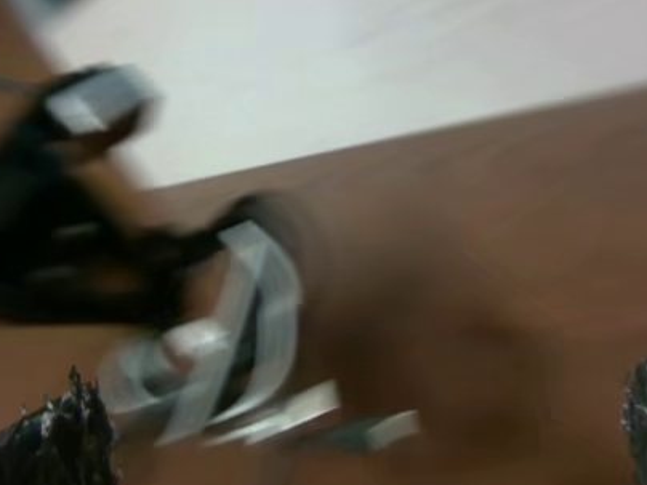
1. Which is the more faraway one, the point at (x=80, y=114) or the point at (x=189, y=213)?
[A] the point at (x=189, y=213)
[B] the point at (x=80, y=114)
[A] the point at (x=189, y=213)
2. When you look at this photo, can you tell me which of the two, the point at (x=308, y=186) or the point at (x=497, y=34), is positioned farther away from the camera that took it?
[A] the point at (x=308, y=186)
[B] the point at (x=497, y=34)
[A] the point at (x=308, y=186)
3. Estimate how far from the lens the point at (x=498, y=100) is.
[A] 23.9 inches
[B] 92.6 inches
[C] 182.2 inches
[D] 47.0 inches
[A] 23.9 inches
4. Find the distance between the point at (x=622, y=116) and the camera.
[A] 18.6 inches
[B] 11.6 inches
[A] 18.6 inches
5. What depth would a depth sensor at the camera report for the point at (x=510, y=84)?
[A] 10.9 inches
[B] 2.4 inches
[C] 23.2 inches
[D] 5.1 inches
[C] 23.2 inches
